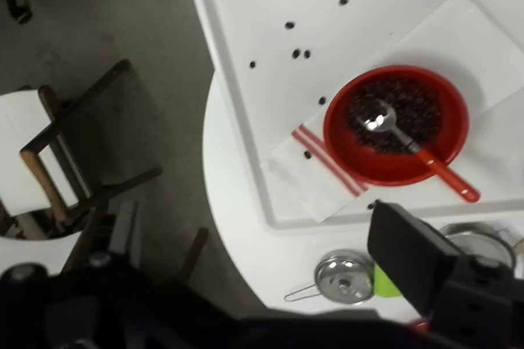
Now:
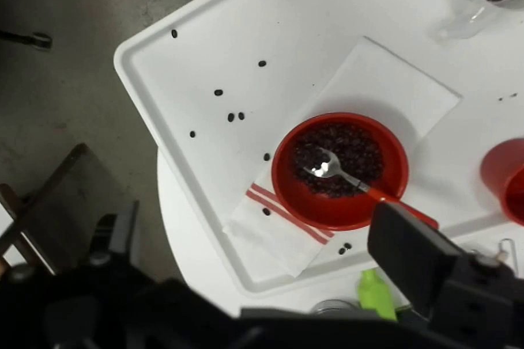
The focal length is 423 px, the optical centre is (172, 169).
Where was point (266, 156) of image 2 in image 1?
[322, 100]
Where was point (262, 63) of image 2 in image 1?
[343, 1]
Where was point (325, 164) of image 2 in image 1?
[380, 118]
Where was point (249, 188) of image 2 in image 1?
[296, 128]
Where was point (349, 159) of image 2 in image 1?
[406, 116]
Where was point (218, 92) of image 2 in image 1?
[289, 25]
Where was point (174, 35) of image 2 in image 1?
out of view
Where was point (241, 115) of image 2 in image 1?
[307, 53]
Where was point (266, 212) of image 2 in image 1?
[307, 155]
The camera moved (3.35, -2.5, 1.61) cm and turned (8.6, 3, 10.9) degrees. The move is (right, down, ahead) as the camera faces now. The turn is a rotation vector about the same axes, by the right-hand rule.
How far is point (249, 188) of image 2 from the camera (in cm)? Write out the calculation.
In image 1: (296, 128)
Lens distortion: small
Corrected for the turn = (296, 128) rotated by (-8.6, -3, -10.9) degrees = (268, 171)
Parallax in x = 268 - 249 = 19 px
Pixels from centre = 268 - 172 = 96 px
Depth = (focal length × move right - pixels from centre × move ahead) / parallax = (423 × 3.35 - 96 × 1.61) / 19 = (1417.05 - 154.56) / 19 = 1262.49 / 19 = 66.4 cm
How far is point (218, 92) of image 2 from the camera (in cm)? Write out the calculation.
In image 1: (289, 25)
Lens distortion: small
Corrected for the turn = (289, 25) rotated by (-8.6, -3, -10.9) degrees = (239, 78)
Parallax in x = 239 - 218 = 21 px
Pixels from centre = 239 - 172 = 67 px
Depth = (focal length × move right - pixels from centre × move ahead) / parallax = (423 × 3.35 - 67 × 1.61) / 21 = (1417.05 - 107.87) / 21 = 1309.18 / 21 = 62.3 cm
